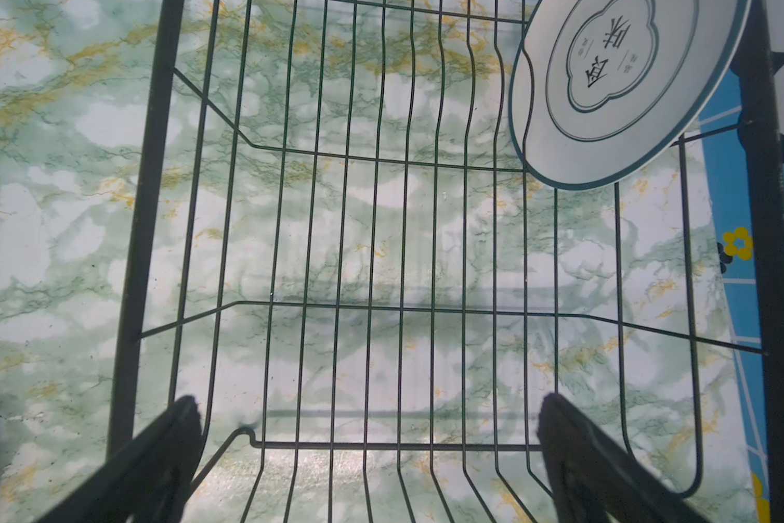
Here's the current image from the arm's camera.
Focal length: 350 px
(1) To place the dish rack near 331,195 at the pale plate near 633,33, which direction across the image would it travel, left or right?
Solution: right
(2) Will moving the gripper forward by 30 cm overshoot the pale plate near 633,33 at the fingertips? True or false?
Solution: true
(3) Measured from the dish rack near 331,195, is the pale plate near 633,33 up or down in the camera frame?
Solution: up
